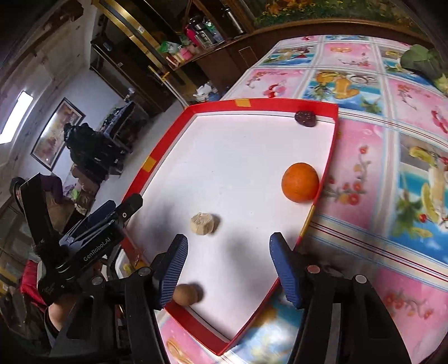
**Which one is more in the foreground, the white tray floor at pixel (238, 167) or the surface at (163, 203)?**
That would be the white tray floor at pixel (238, 167).

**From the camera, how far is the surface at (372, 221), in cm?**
Close to 10.5 centimetres.

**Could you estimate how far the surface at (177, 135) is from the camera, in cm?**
The camera is 30.9 centimetres from the surface at (177, 135).

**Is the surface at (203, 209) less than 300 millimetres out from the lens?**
Yes

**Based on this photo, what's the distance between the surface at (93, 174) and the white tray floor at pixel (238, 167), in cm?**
407.3 centimetres

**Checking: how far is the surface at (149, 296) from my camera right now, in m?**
The depth is 0.062 metres.

